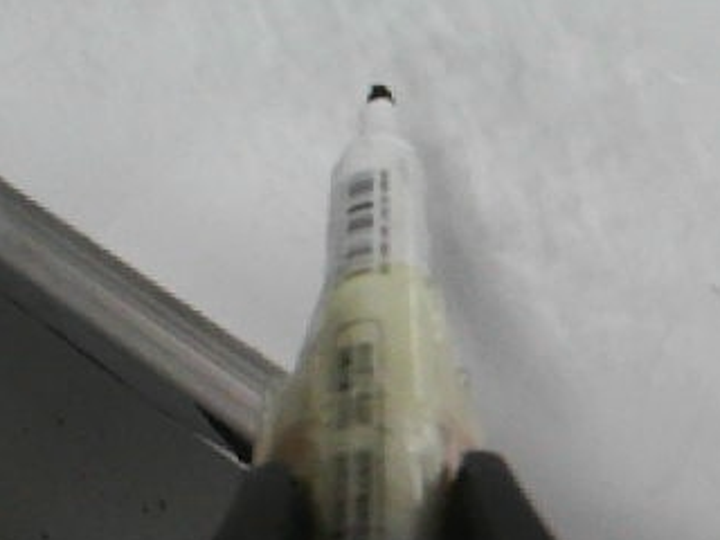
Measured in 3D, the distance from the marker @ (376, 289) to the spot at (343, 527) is 34 mm.
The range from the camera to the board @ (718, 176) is 190 mm.
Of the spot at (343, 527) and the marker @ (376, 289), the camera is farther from the marker @ (376, 289).
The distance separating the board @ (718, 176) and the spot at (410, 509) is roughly 110 mm.
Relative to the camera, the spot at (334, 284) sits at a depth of 134 mm.
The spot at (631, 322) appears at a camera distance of 207 mm.
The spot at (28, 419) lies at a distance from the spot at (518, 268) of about 1015 mm.
